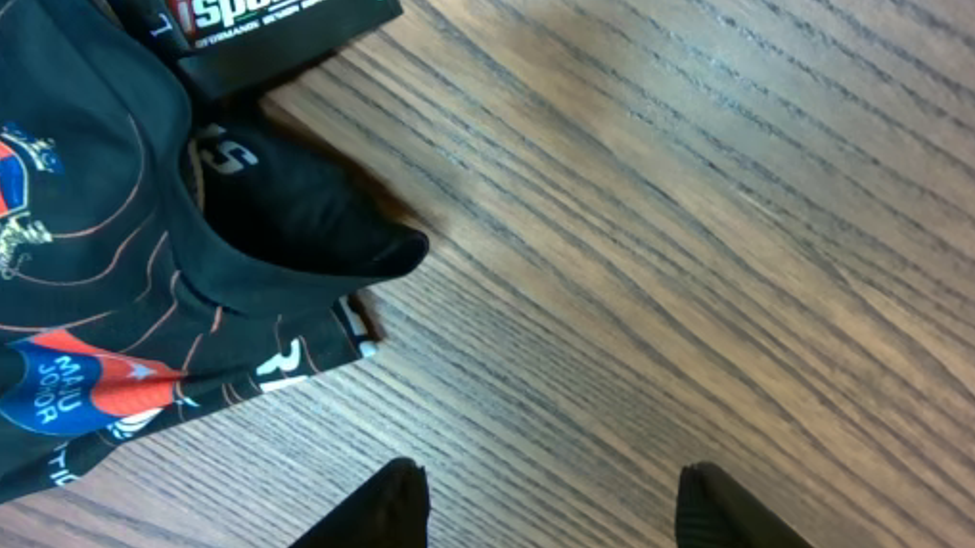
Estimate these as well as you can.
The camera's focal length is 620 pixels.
**Question:** How far forward must the end effector still travel before its fingertips draw even with the garment at x=161, y=255?
**Answer:** The garment at x=161, y=255 is 5.9 centimeters ahead.

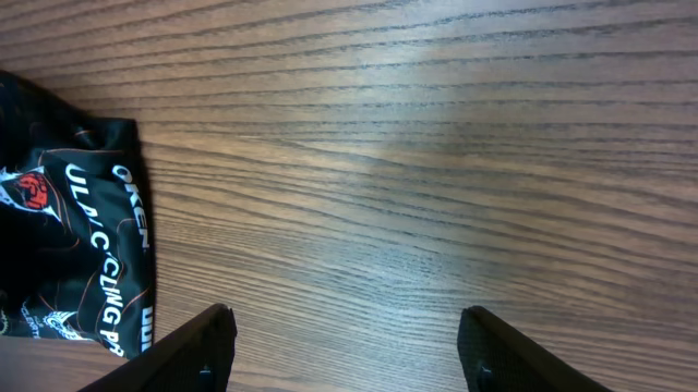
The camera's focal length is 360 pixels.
**Question:** How far forward must the end effector still travel before its fingertips draw even with the garment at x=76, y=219?
**Answer:** The garment is 12.4 centimeters ahead.

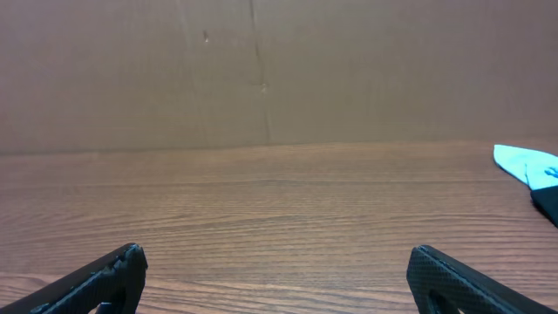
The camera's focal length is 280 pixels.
**Question:** How far forward must the end effector still travel before its fingertips draw even with the black cloth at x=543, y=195?
**Answer:** The black cloth is 24.6 centimeters ahead.

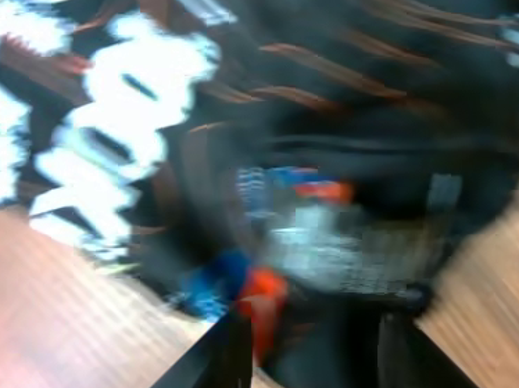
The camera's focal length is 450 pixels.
**Question:** How far forward must the end effector still travel before its fingertips draw even with the garment at x=171, y=60?
**Answer:** The garment at x=171, y=60 is 7.8 centimeters ahead.

